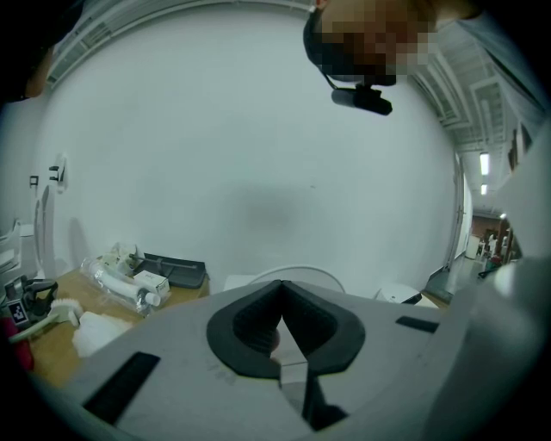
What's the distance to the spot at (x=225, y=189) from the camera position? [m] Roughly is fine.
0.44m
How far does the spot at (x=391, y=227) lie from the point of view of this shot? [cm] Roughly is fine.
61cm
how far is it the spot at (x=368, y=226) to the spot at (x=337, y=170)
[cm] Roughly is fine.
32cm
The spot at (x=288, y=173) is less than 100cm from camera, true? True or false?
true
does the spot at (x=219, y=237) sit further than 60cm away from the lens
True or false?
false
